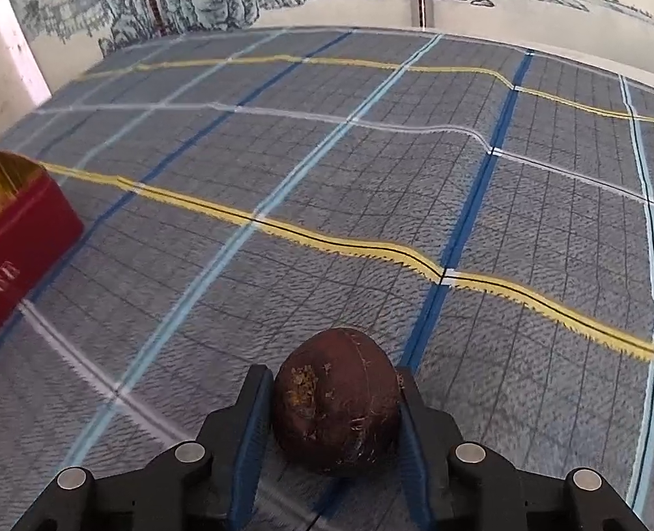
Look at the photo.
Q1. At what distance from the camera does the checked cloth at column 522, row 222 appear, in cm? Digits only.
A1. 17.8

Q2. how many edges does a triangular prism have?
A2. Nine edges

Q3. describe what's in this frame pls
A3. A black gripper with blue pads is around a dark brown, roundish object above a grey plaid cloth with blue, yellow and white stripes, with part of a red box at the left edge.

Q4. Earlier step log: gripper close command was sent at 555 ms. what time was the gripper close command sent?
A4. It was sent at 555 ms.

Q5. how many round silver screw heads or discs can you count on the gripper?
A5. There are four silver discs on the gripper.

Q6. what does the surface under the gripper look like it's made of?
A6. Woven fabric

